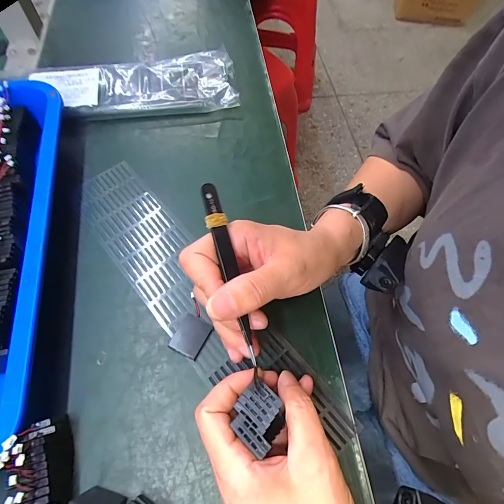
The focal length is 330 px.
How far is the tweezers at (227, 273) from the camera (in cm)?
21.1
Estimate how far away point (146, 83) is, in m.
0.388
